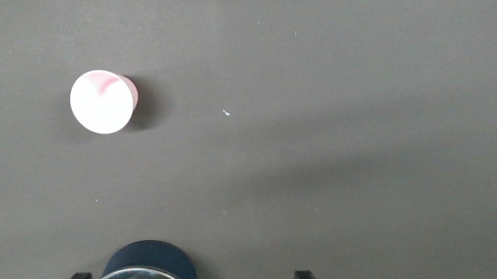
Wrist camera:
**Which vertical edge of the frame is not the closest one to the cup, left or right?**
right

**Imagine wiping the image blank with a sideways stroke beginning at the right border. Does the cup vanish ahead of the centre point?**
no

